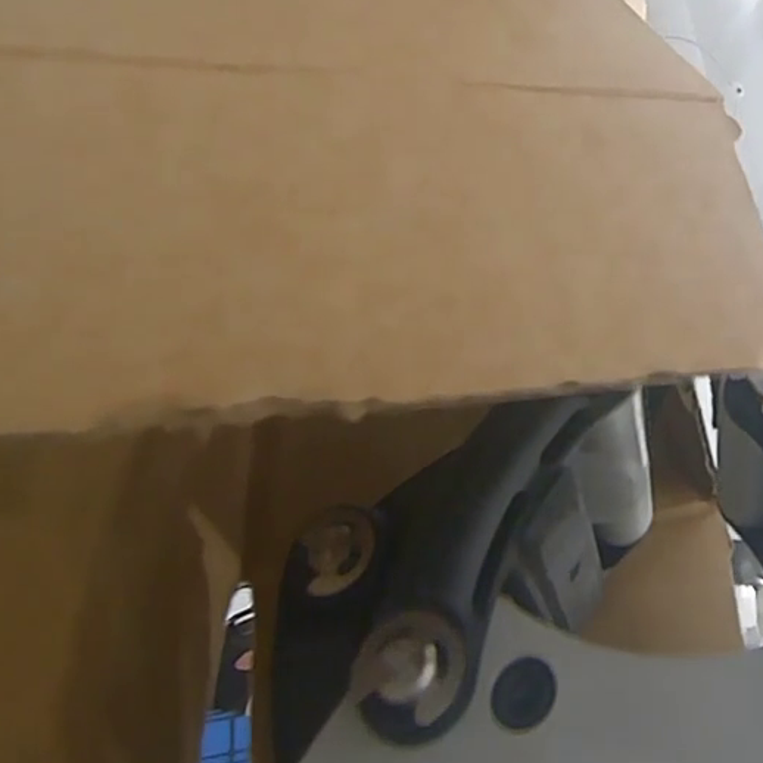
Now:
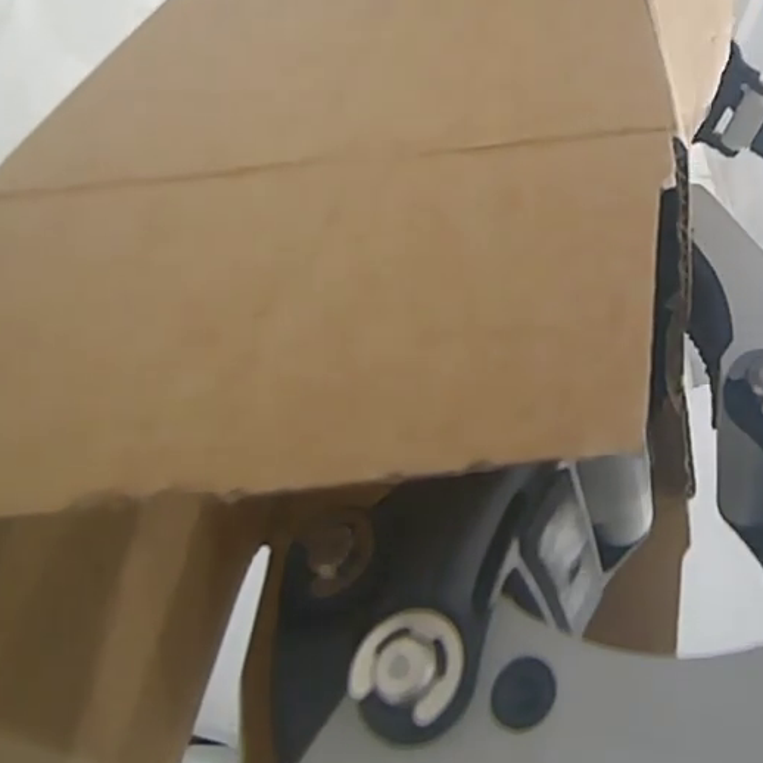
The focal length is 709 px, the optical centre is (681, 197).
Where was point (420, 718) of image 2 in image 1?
on the gripper
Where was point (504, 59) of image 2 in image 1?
moved
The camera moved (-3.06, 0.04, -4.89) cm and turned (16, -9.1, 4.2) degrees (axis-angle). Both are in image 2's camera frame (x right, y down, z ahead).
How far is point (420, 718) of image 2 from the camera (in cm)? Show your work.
Match in image 1: it moves with the camera, so can't triangulate
Depth by eye ≈ 5.6 cm
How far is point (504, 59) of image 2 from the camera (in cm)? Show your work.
Match in image 1: it moved, so can't triangulate
Depth by eye ≈ 9.6 cm
